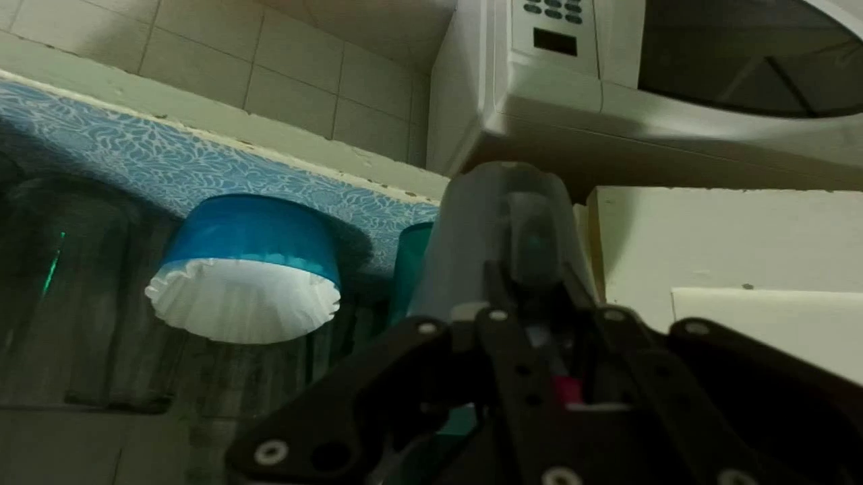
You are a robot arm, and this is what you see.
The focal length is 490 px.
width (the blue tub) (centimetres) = 10.7
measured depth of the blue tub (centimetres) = 30.4
